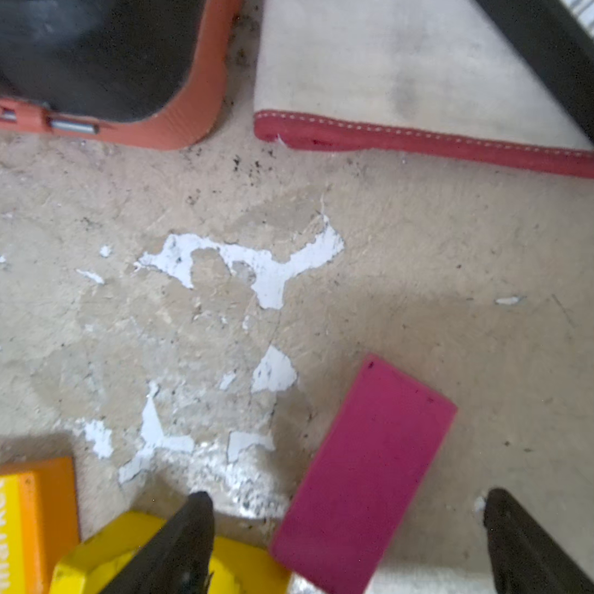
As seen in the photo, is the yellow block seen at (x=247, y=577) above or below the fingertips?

In the photo, the yellow block seen at (x=247, y=577) is below the fingertips.

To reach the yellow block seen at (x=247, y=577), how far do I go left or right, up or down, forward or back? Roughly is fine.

27 mm left, 24 mm down and 1 mm back, relative to the hand.

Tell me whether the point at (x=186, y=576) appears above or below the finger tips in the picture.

In the picture, the point at (x=186, y=576) is below the finger tips.

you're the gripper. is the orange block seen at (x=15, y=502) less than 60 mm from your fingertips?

no

